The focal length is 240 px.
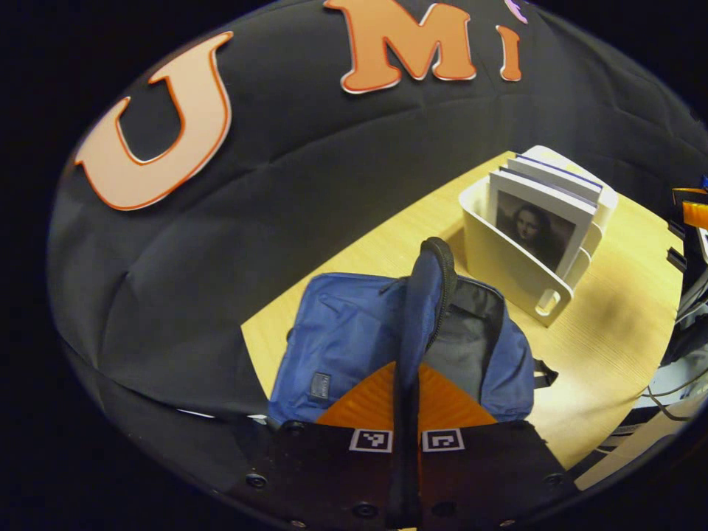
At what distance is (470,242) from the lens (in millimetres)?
377

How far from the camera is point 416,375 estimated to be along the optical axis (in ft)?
0.371

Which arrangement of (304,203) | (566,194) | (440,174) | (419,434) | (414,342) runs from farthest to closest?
(440,174)
(304,203)
(566,194)
(414,342)
(419,434)

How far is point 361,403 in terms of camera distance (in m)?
0.091

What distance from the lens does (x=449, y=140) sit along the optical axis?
0.494 metres

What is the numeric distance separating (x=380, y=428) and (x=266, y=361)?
1.655 ft

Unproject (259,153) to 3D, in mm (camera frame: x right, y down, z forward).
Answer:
(-159, -200, 318)

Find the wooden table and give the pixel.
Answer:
[612, 331]

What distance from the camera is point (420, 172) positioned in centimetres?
54.2

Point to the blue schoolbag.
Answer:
(347, 346)

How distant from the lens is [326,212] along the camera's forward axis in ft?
1.601

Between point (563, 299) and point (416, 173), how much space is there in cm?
46.3

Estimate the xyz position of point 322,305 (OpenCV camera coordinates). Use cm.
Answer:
(-5.4, 7.6, 39.0)

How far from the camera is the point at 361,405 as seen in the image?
3.52 inches

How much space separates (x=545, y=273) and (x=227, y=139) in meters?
0.509

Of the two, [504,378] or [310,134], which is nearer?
[504,378]

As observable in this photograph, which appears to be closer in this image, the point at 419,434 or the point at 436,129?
the point at 419,434

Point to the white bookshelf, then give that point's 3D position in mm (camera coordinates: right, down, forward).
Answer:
(509,266), at (243, 1, 314)

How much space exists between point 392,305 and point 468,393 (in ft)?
0.677

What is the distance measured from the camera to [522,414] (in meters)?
0.217
